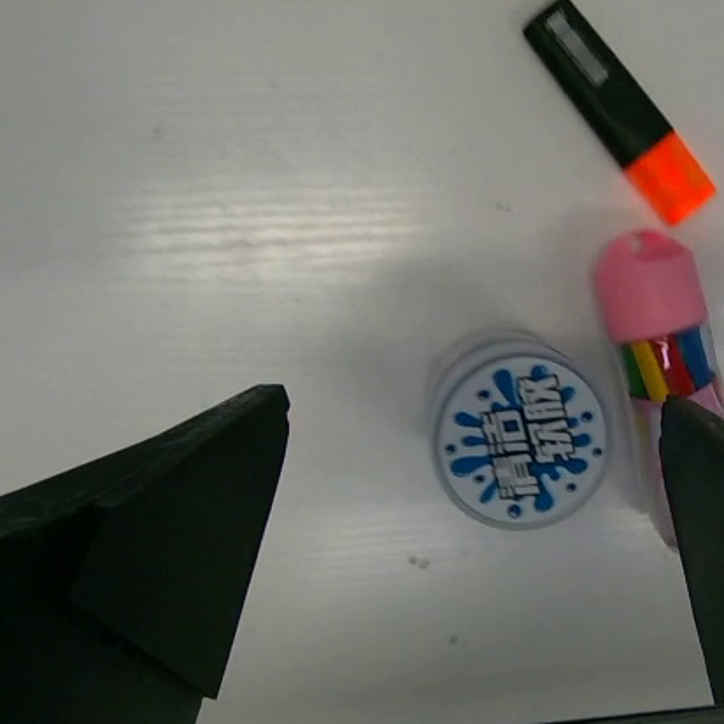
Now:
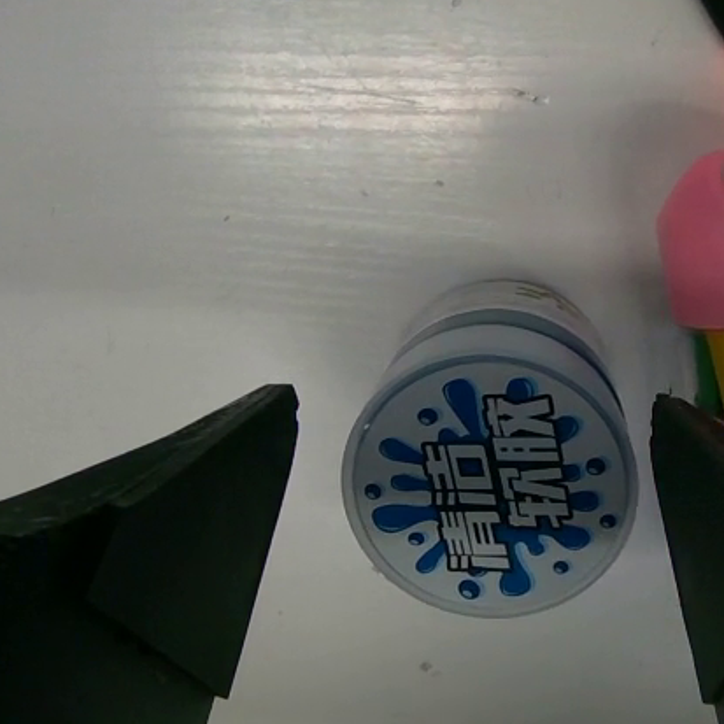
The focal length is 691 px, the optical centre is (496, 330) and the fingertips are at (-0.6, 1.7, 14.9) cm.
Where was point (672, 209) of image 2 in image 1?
[598, 269]
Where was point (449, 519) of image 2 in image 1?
[499, 463]
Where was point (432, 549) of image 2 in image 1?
[489, 485]
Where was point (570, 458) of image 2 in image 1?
[571, 413]
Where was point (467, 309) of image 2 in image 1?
[483, 339]
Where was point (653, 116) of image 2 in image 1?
[581, 215]
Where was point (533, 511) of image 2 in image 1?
[551, 451]
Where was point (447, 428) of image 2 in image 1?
[495, 401]
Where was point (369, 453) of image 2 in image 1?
[447, 423]
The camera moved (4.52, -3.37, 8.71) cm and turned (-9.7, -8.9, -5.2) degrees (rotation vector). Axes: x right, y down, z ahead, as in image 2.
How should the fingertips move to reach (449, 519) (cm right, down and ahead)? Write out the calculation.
Same point in image 1: (499, 463)
Lens distortion: small
Without the rotation = (499, 463) rotated by (9.7, 8.9, 5.2) degrees = (600, 350)
Shift in y = 350 - 519 = -169 px
Pixels from centre = 350 - 330 = 20 px
Depth = (focal length × move down - pixels from centre × move ahead) / shift = (691 × (-3.37) - 20 × 8.71) / (-169) = (-2328.67 - 174.2) / (-169) = -2502.87 / (-169) = 14.8 cm
Right of the camera = (x - centre x) × depth / focal length = (449 - 496) × 14.8 / 691 = -1.0 cm
Down from the camera = (y - centre y) × depth / focal length = (519 - 330) × 14.8 / 691 = 4.0 cm
From the fingertips = (right, down, depth) - fingertips = (-1.0, 4.0, 14.8) - (-0.6, 1.7, 14.9) = (-0.4, 2.3, -0.1) cm
Between the fingers? maybe
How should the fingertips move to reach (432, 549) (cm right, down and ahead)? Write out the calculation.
Same point in image 1: (489, 485)
Lens distortion: small
Without the rotation = (489, 485) rotated by (9.7, 8.9, 5.2) degrees = (587, 370)
Shift in y = 370 - 549 = -179 px
Pixels from centre = 370 - 330 = 40 px
Depth = (focal length × move down - pixels from centre × move ahead) / shift = (691 × (-3.37) - 40 × 8.71) / (-179) = (-2328.67 - 348.4) / (-179) = -2677.07 / (-179) = 15.0 cm
Right of the camera = (x - centre x) × depth / focal length = (432 - 496) × 15.0 / 691 = -1.4 cm
Down from the camera = (y - centre y) × depth / focal length = (549 - 330) × 15.0 / 691 = 4.8 cm
From the fingertips = (right, down, depth) - fingertips = (-1.4, 4.8, 15.0) - (-0.6, 1.7, 14.9) = (-0.8, 3.1, 0.1) cm
Between the fingers? no
